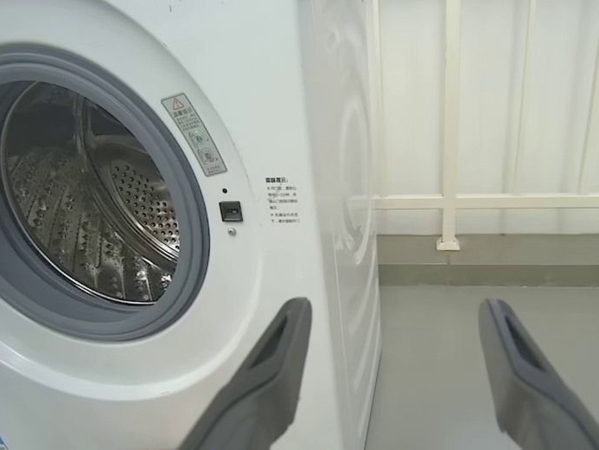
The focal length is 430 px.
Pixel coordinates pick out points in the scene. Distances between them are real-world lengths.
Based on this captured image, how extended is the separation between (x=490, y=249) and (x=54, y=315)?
1.155m

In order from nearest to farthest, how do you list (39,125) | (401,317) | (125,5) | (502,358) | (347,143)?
1. (502,358)
2. (125,5)
3. (347,143)
4. (39,125)
5. (401,317)

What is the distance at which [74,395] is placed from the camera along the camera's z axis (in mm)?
603

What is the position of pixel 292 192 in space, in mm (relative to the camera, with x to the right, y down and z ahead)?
(-6, -30, 430)

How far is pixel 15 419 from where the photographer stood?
65.5 cm

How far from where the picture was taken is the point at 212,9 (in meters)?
0.402

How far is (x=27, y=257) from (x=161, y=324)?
0.236 m

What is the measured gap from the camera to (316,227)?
0.436 meters

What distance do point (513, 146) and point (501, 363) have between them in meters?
1.377

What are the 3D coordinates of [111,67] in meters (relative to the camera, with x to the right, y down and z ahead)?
(-0.177, -0.149, 0.463)

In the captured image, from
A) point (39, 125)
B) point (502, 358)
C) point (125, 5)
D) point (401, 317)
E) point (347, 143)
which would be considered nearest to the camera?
point (502, 358)

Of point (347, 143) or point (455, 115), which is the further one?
point (455, 115)

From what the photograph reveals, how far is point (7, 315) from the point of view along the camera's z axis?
60.9cm

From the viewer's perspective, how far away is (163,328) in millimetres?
554

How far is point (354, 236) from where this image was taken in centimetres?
62.1

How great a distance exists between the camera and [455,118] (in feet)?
3.949

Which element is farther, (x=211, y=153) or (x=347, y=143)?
(x=347, y=143)

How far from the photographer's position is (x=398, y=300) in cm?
119.9

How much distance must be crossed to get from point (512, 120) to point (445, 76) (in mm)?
270

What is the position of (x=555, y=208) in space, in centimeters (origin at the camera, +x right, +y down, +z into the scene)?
(85.4, -6.2, 131.6)

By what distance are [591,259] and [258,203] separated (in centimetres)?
114.2

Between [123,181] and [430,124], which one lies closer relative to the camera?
[123,181]

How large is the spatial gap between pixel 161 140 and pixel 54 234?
450mm
